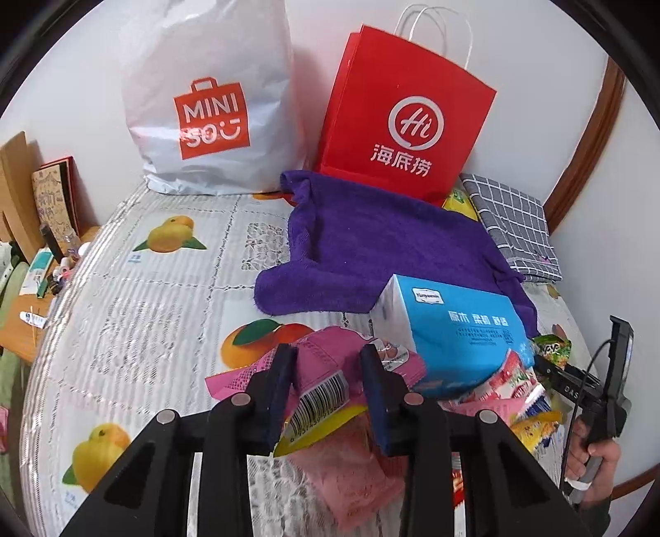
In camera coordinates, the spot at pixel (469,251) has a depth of 37.6 cm.
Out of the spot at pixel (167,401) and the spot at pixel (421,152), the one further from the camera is the spot at pixel (421,152).
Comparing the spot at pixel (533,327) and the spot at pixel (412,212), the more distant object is the spot at pixel (412,212).
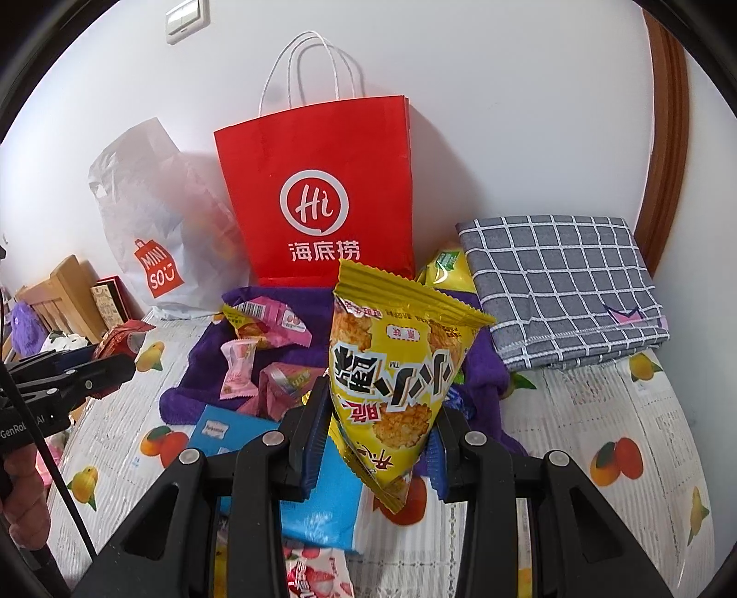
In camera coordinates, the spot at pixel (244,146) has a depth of 26.1 cm.
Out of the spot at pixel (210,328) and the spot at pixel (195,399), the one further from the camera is the spot at pixel (210,328).
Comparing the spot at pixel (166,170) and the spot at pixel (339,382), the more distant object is the spot at pixel (166,170).
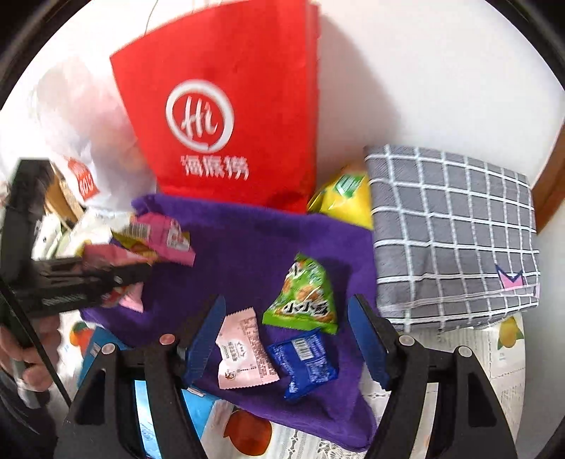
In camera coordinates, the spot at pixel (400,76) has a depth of 18.8 cm.
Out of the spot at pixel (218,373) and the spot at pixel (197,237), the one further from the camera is the spot at pixel (197,237).
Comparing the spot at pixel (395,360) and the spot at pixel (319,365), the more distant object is the spot at pixel (319,365).
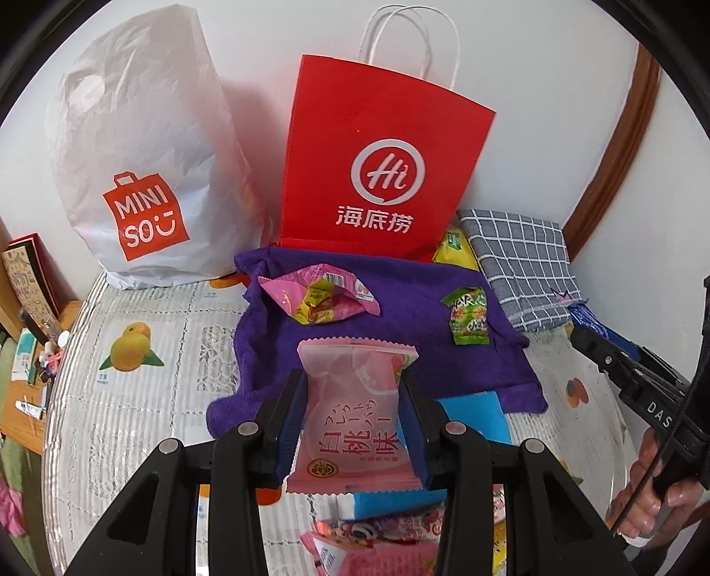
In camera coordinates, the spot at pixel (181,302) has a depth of 28.4 cm.
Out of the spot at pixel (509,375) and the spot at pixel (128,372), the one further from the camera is the spot at pixel (509,375).
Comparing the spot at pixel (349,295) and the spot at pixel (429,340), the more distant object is the spot at pixel (429,340).
